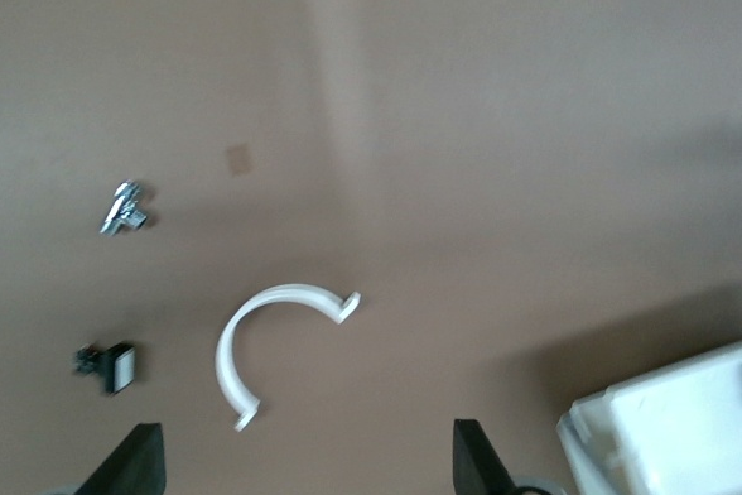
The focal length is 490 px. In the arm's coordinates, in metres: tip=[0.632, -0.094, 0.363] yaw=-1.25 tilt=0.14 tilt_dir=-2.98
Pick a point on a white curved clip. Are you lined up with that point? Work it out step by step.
White curved clip: pixel (308, 296)
Where the gripper would land: (339, 226)
Error right in the image: about -0.035 m
Error up in the image: about -0.074 m
Image right, in the arm's axes = (cos(yaw), sin(yaw)) = (cos(-1.25), sin(-1.25)) = (0.315, -0.949)
Image up, in the arm's axes = (-sin(yaw), cos(yaw)) = (0.949, 0.315)
Move = error right * image right + error up * image up = -0.035 * (0.315, -0.949) + (-0.074) * (0.949, 0.315) = (-0.081, 0.010) m
Target = tip + move = (0.632, -0.094) + (-0.081, 0.010) = (0.551, -0.084) m
Distance to move = sqrt((-0.081)^2 + 0.010^2) = 0.082 m
Lined up (within 0.02 m)? 0.082 >= 0.02, so no
